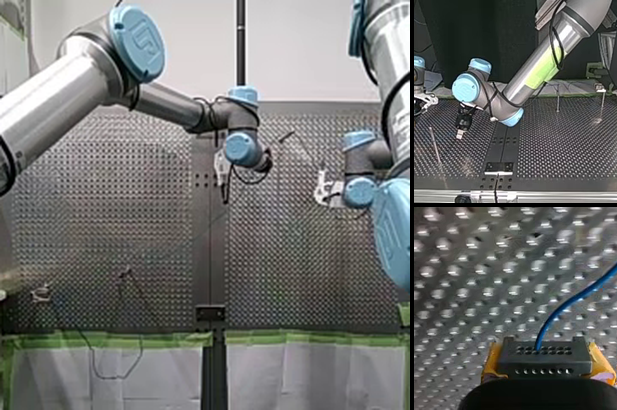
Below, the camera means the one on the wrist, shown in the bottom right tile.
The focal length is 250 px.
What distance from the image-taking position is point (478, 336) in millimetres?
231

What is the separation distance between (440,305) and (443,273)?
3.2 cm

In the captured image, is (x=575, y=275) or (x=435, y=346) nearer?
(x=575, y=275)

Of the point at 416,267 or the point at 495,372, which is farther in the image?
the point at 416,267

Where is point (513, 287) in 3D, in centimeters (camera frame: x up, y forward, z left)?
(1.6, 19.4, 0.2)

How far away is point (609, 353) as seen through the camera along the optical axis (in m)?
0.233

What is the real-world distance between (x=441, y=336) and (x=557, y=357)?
0.497ft

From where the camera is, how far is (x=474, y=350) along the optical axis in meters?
0.245

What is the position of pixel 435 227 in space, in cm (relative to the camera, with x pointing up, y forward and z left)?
(5.1, 17.0, 5.0)

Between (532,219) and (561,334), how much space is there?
10.4cm

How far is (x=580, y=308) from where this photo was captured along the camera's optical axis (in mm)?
202

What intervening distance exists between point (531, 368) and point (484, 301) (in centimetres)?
10.7

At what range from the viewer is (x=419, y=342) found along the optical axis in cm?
24.4

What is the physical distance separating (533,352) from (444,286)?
11.2 cm

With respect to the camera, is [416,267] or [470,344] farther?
[470,344]

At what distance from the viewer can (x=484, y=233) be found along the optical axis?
0.552ft

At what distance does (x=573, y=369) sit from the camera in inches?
4.21

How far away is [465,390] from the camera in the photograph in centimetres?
29.0

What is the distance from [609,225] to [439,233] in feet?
0.357

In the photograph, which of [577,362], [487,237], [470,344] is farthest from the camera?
[470,344]

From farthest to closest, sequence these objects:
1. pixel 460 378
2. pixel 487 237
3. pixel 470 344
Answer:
pixel 460 378
pixel 470 344
pixel 487 237

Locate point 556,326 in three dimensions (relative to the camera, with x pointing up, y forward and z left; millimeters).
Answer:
(-16, 216, -35)

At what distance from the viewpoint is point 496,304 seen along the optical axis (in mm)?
207
